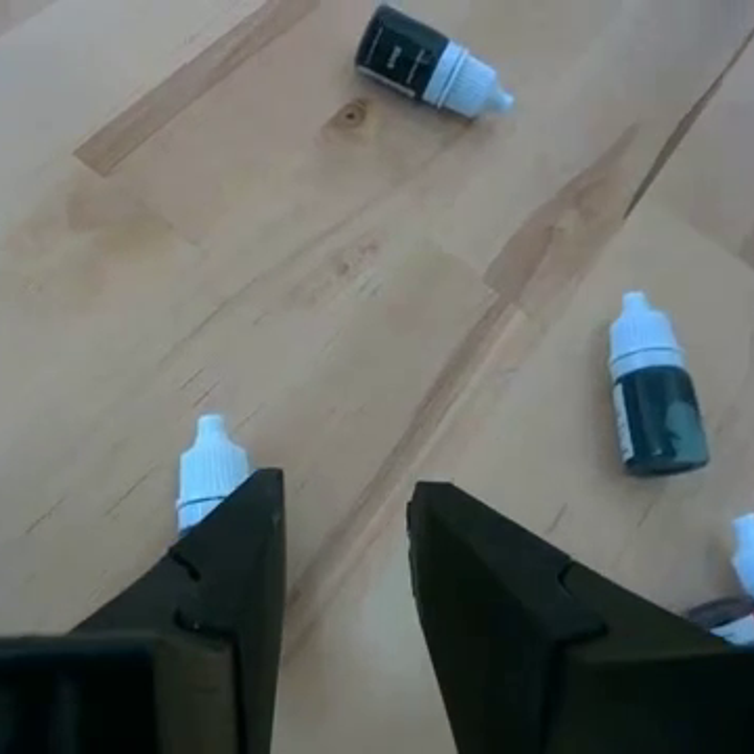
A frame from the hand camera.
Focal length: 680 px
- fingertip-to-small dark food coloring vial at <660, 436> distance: 9 centimetres
